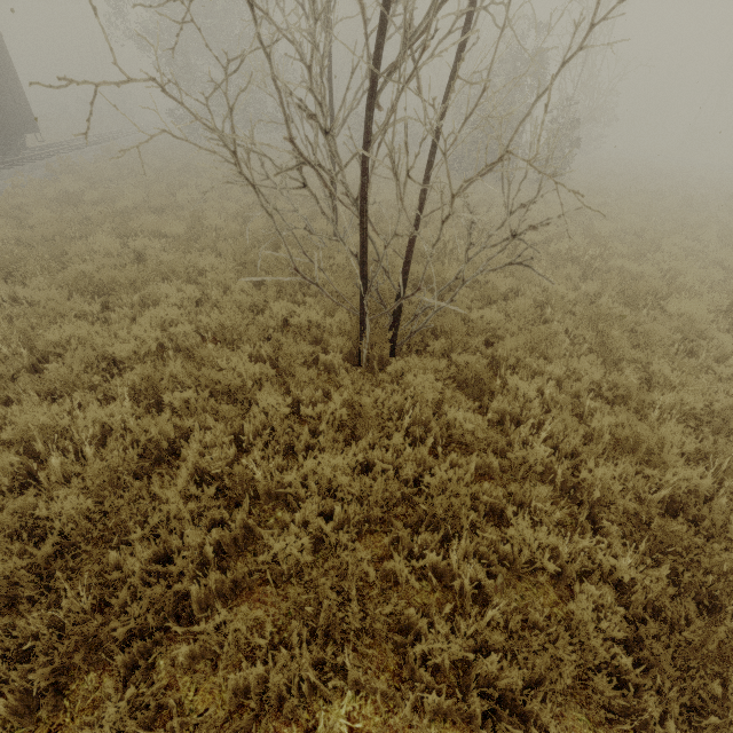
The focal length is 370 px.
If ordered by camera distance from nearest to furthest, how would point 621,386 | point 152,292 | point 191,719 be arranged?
point 191,719 → point 621,386 → point 152,292

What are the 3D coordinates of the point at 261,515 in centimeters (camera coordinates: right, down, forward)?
(-98, 140, 344)

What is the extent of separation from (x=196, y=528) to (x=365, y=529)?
1.50m

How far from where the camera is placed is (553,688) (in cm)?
241

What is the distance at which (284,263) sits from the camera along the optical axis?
7.80m

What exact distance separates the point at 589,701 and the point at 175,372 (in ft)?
16.6

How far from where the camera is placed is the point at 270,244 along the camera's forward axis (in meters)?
9.48

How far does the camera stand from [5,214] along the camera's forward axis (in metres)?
10.3

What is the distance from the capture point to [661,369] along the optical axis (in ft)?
16.7

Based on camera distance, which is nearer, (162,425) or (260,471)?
(260,471)

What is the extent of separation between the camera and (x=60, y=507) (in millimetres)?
3107

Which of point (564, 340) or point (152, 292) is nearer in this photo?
point (564, 340)

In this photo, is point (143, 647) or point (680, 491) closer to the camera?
point (143, 647)

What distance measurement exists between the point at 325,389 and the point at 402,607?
2.58m

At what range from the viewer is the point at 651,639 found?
252cm

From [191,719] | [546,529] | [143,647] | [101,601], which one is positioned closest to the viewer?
[191,719]

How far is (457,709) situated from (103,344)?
580 centimetres

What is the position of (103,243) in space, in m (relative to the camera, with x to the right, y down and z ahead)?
(-5.83, -2.73, 8.12)

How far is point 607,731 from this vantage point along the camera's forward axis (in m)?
2.40

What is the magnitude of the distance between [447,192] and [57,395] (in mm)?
15134

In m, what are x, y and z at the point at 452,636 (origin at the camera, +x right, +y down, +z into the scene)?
(0.62, 1.92, 2.62)

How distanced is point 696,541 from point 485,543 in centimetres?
162

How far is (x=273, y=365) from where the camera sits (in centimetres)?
559
